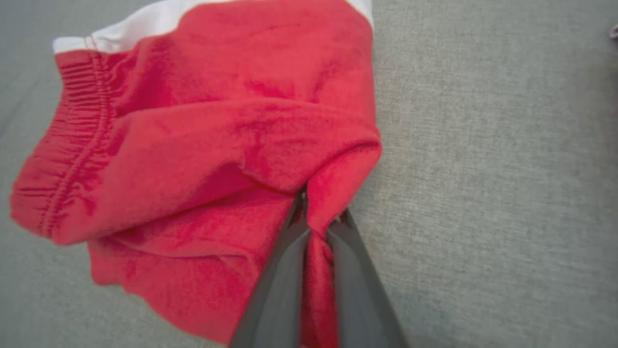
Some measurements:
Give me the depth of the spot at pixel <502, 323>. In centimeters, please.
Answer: That's 8 cm.
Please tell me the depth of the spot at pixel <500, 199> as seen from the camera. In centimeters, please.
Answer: Maybe 10 cm.
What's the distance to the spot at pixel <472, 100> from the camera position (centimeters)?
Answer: 12 cm.
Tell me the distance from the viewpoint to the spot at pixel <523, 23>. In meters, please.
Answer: 0.13 m from the camera.
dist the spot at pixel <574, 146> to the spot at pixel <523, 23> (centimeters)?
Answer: Somewhere around 8 cm.
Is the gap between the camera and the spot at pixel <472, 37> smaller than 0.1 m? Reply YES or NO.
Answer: NO
